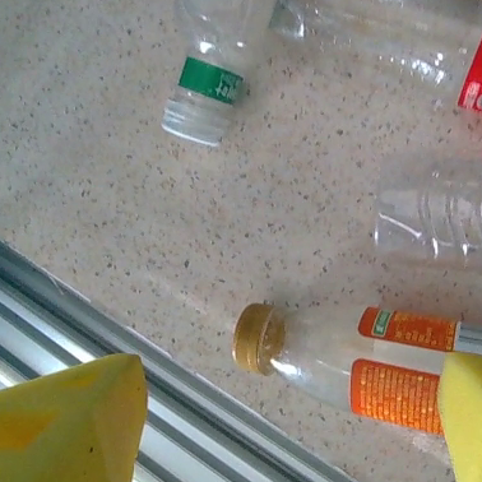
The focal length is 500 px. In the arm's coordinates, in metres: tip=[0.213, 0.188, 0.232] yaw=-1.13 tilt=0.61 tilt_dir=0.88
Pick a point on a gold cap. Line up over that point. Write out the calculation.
Gold cap: pixel (254, 338)
Where the gripper would land: (393, 279)
Offset right in the picture ≈ -0.074 m
Offset up in the picture ≈ -0.030 m
Picture right, in the arm's axes = (cos(yaw), sin(yaw)) = (cos(-1.13), sin(-1.13)) = (0.427, -0.904)
Picture up, in the arm's axes = (-sin(yaw), cos(yaw)) = (0.904, 0.427)
Move = offset right · picture right + offset up · picture up = -0.074 · (0.427, -0.904) + (-0.030) · (0.904, 0.427) = (-0.059, 0.054) m
Target = tip + move = (0.213, 0.188) + (-0.059, 0.054) = (0.154, 0.242) m
Length of the move = √((-0.059)² + 0.054²) = 0.080 m
Lined up to begin with (within 0.02 m)? 0.080 ≥ 0.02, so no
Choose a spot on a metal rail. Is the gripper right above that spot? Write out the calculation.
Metal rail: pixel (65, 316)
Where the gripper would land: (393, 279)
Offset right in the picture ≈ -0.243 m
Offset up in the picture ≈ -0.032 m
Picture right, in the arm's axes = (cos(yaw), sin(yaw)) = (cos(-1.13), sin(-1.13)) = (0.427, -0.904)
Picture up, in the arm's axes = (-sin(yaw), cos(yaw)) = (0.904, 0.427)
Move = offset right · picture right + offset up · picture up = -0.243 · (0.427, -0.904) + (-0.032) · (0.904, 0.427) = (-0.133, 0.206) m
Target = tip + move = (0.213, 0.188) + (-0.133, 0.206) = (0.080, 0.394) m
Length of the move = √((-0.133)² + 0.206²) = 0.245 m
Lined up (within 0.02 m)? 0.245 ≥ 0.02, so no
